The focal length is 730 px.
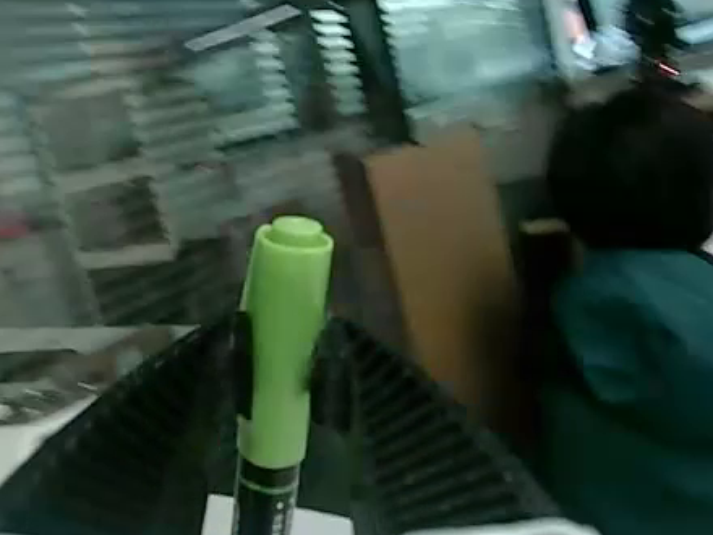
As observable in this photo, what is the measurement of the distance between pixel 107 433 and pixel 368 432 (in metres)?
0.04

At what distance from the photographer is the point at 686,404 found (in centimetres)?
89.5

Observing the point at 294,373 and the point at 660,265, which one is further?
the point at 660,265

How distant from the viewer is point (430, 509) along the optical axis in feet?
0.29

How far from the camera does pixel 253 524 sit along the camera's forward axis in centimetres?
14.4

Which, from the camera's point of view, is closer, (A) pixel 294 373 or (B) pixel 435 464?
(B) pixel 435 464

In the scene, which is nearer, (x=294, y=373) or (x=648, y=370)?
(x=294, y=373)

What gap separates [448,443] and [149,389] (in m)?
0.04

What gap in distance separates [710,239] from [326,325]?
98.8cm

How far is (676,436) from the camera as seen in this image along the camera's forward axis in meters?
0.92

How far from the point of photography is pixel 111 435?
98mm

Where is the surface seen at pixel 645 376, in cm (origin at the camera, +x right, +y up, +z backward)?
(35.2, -13.2, -92.6)

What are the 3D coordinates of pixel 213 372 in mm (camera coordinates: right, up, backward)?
(-22, -16, -114)

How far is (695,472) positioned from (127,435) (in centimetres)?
94.6

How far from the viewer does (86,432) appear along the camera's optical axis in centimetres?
9.8

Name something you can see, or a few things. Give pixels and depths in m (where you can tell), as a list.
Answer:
- upright brown cardboard panel (436, 256)
- green pen (277, 321): 0.129 m

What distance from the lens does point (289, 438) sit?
138 millimetres

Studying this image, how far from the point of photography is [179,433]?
0.10 m
